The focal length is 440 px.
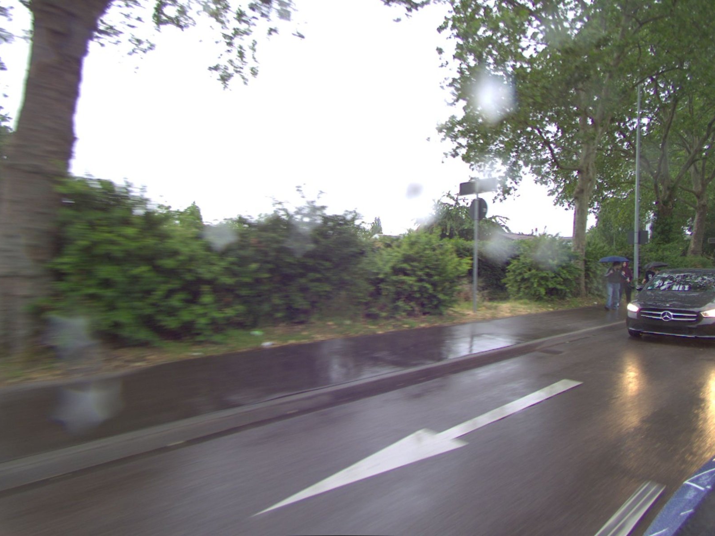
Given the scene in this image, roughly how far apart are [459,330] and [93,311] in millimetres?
6736

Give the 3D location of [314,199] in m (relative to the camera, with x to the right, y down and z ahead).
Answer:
(-0.86, -1.32, 8.88)

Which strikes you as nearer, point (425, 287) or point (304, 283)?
point (304, 283)

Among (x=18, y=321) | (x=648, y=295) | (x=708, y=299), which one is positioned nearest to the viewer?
(x=18, y=321)

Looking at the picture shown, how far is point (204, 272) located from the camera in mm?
6753

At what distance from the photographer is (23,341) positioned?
16.6ft

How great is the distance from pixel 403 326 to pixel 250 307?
330 centimetres

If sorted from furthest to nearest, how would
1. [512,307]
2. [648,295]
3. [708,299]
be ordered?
[512,307] > [648,295] > [708,299]

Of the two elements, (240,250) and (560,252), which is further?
(560,252)

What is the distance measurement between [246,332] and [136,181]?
108 inches

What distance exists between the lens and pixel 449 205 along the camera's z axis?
1625 inches

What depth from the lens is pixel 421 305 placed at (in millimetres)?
10590

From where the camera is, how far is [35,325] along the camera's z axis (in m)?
5.18

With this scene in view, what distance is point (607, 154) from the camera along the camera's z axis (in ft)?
90.2

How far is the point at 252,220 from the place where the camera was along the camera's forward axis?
8.58 meters

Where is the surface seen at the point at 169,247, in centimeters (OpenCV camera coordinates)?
(-252, -26, 587)

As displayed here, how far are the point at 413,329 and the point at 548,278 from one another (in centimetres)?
771

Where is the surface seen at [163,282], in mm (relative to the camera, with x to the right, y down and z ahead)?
(-2753, 192, 6222)

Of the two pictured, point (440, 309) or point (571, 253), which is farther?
point (571, 253)

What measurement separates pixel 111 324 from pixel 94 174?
1.95 meters

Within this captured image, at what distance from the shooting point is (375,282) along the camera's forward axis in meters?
9.96

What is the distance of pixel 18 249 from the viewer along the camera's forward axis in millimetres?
5126

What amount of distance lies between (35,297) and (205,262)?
2289mm
